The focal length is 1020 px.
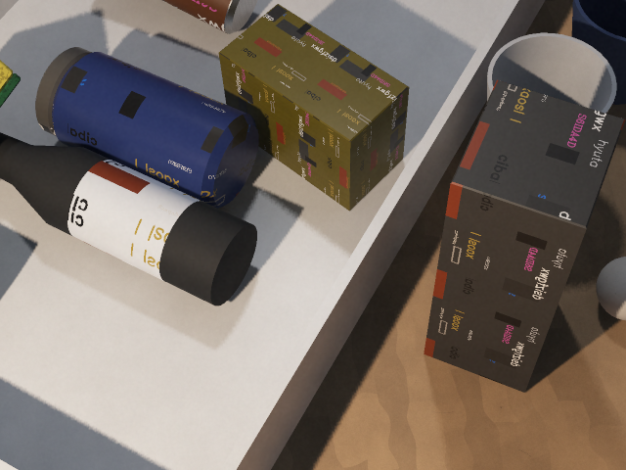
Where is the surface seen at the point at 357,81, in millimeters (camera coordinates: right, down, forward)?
(30, -104, 698)

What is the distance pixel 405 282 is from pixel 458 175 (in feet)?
0.68

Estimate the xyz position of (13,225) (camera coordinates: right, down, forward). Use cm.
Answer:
(-21.8, -0.7, 74.2)

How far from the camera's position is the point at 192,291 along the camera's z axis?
2.218 feet

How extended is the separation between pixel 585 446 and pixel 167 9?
48.1cm

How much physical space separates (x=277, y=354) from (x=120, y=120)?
0.637 ft

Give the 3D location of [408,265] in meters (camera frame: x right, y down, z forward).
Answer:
(0.067, 0.022, 0.720)

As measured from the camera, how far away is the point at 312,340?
1.993 feet

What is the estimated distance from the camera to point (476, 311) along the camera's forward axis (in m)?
0.61

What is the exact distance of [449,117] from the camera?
69.8 cm

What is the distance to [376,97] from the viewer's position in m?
0.69

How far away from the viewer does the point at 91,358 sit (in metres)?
0.68

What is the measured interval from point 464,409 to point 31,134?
15.26 inches

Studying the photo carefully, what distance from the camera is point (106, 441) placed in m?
0.65

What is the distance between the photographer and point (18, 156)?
0.72 metres

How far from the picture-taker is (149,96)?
70.8 cm
